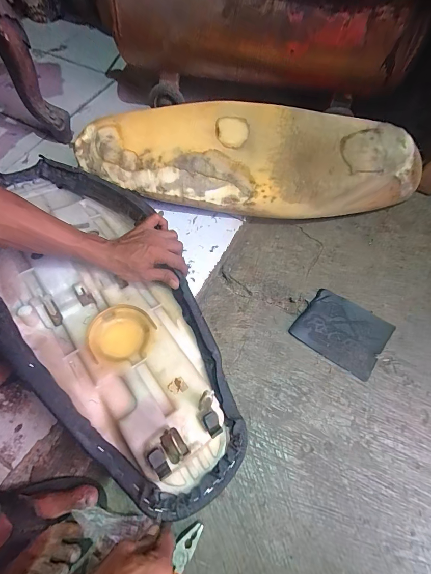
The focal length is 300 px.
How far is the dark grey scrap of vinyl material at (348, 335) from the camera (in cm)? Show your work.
Endpoints: (303, 310), (379, 355)
True span ≈ 16.6 cm
Apparent span = √((379 − 303)² + (355 − 310)²) = 88 px
Distance from the camera = focal length × true span ÷ apparent span = 300 × 16.6 ÷ 88 = 56.6 cm
